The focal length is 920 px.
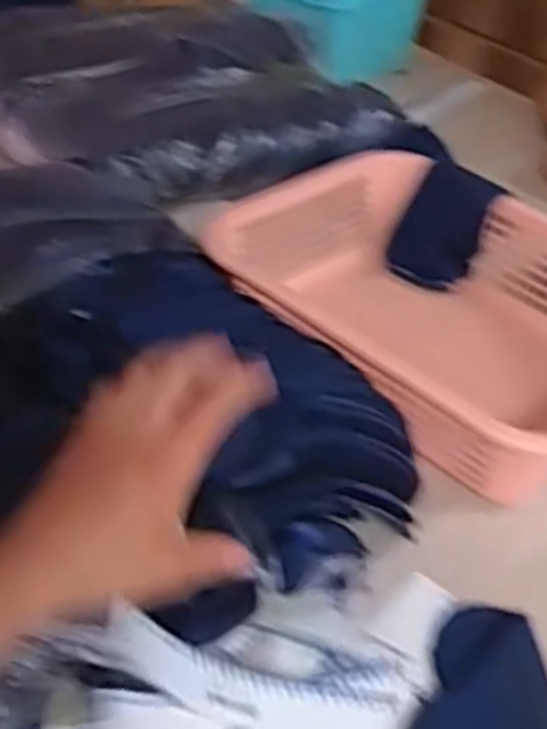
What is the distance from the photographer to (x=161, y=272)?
0.770 metres

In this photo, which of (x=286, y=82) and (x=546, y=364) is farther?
(x=286, y=82)

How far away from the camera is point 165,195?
95.5cm

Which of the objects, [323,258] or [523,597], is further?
[323,258]

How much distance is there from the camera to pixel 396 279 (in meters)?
0.959

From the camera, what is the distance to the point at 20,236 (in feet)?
2.628

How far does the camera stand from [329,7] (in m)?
1.282

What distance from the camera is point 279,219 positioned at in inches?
35.17

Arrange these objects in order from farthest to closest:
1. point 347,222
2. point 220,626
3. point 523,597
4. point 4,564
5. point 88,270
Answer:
point 347,222
point 88,270
point 523,597
point 220,626
point 4,564

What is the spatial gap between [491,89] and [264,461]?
104.6cm

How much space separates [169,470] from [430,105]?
1.041 meters

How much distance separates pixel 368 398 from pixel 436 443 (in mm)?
70

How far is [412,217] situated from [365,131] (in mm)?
186

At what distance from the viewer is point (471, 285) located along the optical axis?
0.934 m

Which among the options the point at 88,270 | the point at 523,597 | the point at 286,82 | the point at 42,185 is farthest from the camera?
the point at 286,82

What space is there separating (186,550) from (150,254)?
369 mm

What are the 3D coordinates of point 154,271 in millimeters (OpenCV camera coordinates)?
(-98, -78, 771)

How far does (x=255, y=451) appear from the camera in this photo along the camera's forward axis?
0.595 m

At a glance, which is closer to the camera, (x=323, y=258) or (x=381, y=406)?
(x=381, y=406)

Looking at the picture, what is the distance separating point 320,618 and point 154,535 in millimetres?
214

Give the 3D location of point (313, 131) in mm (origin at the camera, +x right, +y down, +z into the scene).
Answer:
(47, -272, 1063)

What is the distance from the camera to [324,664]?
1.987 ft

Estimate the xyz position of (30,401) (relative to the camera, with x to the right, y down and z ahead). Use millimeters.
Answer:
(-158, 23, 619)
